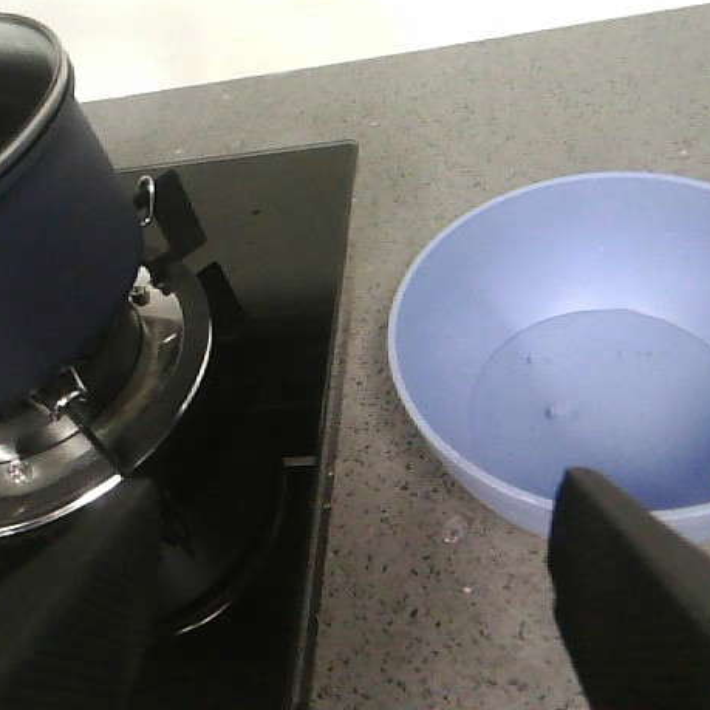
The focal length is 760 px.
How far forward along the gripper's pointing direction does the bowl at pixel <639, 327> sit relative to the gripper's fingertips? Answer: 20.8 centimeters
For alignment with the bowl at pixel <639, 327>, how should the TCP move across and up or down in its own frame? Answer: right 12.3 centimeters, down 4.7 centimeters
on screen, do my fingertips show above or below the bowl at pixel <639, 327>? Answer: below
